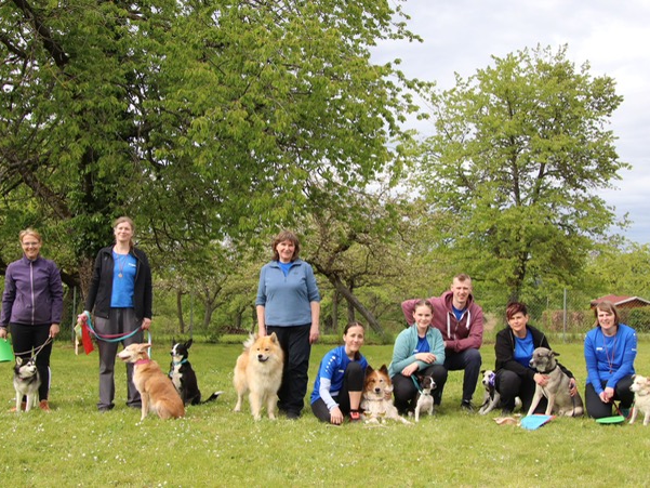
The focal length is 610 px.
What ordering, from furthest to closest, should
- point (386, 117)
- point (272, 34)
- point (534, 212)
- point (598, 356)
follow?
point (534, 212)
point (386, 117)
point (272, 34)
point (598, 356)

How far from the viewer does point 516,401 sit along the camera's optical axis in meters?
6.99

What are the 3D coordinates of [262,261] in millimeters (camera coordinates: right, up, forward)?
(-2298, -634, 22539)

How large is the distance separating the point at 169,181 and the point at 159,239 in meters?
2.57

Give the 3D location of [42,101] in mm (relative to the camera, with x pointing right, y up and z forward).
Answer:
(-5007, 2532, 10948)

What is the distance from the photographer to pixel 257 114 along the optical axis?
423 inches

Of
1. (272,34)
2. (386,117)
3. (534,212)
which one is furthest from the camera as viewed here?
(534,212)

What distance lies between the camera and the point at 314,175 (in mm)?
13097

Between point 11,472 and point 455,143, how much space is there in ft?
73.3

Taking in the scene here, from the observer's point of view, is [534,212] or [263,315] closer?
[263,315]

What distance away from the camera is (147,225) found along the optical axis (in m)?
12.8

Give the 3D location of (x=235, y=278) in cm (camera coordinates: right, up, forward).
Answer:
(-386, -149, 2644)

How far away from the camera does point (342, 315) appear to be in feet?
145

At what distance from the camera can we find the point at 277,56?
10540 mm

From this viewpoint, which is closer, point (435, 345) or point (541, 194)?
point (435, 345)

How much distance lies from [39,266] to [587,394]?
602cm

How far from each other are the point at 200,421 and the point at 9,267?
8.82 feet

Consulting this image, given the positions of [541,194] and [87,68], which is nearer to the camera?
[87,68]

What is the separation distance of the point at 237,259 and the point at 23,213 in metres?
4.95

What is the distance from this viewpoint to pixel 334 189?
1373 centimetres

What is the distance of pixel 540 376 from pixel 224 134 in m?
6.82

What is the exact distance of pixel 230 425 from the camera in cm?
583

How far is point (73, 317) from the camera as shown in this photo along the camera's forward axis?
69.4 feet
